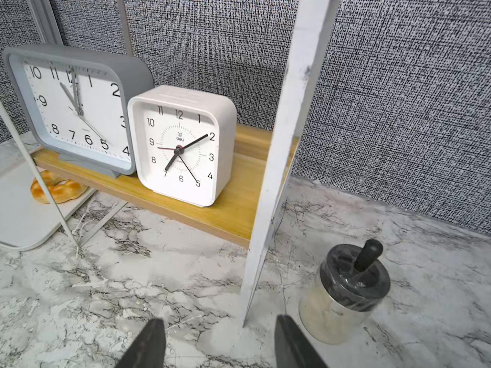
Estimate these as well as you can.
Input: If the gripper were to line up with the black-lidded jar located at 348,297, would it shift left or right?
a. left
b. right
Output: b
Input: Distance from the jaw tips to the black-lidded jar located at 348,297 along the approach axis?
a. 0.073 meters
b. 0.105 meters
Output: b
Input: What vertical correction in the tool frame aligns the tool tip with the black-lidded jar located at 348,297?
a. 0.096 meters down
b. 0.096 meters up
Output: a
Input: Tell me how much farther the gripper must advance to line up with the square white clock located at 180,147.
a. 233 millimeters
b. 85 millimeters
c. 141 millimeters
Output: c
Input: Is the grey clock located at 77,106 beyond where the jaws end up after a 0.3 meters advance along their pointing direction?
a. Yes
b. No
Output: b
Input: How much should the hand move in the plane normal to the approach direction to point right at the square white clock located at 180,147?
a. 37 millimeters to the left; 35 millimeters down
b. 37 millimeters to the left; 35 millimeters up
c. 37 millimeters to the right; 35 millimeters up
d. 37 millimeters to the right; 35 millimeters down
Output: b
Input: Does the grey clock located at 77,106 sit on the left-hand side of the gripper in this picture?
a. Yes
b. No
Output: a
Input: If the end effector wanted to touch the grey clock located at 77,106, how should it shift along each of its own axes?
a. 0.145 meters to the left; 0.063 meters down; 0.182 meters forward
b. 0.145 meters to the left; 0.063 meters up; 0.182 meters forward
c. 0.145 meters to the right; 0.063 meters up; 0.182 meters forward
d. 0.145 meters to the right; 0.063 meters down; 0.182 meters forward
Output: b
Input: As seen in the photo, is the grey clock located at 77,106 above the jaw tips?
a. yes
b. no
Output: a
